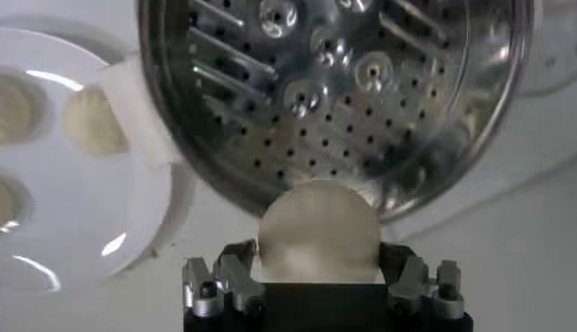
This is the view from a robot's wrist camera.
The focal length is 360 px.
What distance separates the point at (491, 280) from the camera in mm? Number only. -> 491
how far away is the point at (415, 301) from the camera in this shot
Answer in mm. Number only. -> 144
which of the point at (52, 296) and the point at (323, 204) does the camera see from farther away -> point at (52, 296)
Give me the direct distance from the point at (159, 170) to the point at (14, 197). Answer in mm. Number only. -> 166
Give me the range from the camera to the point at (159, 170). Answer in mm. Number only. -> 440
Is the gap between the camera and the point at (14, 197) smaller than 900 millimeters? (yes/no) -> yes
